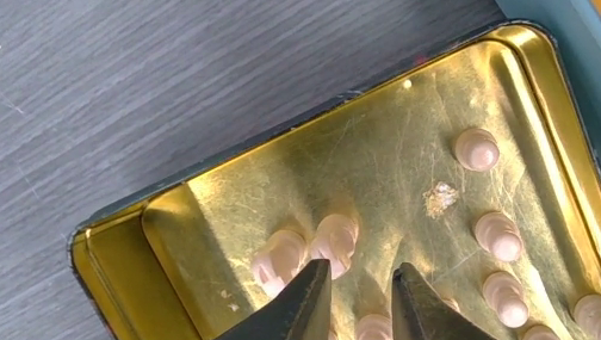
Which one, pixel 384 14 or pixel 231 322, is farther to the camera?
pixel 231 322

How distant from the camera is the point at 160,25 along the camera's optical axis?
0.722ft

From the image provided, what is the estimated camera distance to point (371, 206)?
209 millimetres

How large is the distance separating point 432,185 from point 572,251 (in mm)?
64

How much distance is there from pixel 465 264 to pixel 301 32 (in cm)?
11.4

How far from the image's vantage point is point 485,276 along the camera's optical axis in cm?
20.3

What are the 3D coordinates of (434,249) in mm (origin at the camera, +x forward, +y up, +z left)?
(206, -33, -56)

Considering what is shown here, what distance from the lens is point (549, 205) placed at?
0.639 ft

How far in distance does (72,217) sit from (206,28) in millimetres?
102

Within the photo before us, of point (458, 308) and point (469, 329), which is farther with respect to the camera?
point (458, 308)

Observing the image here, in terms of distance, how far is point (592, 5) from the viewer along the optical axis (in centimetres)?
11.7

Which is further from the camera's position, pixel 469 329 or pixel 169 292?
pixel 169 292

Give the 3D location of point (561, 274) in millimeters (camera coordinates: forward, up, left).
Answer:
(197, -43, -107)

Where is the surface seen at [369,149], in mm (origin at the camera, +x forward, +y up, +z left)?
(206, 8, -28)

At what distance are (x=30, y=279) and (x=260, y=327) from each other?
19.3cm

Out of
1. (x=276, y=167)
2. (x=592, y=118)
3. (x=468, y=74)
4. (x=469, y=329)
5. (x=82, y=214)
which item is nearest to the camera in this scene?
(x=469, y=329)

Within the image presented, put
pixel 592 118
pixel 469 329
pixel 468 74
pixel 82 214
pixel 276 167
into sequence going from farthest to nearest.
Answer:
1. pixel 82 214
2. pixel 276 167
3. pixel 468 74
4. pixel 592 118
5. pixel 469 329

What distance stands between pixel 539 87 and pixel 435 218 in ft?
0.21

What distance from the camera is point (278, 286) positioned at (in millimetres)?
184

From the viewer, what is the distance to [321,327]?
0.12 metres

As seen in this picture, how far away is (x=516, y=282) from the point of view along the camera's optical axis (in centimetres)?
19.3

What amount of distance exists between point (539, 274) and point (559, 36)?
10.1 centimetres

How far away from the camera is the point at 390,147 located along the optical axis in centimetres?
20.4
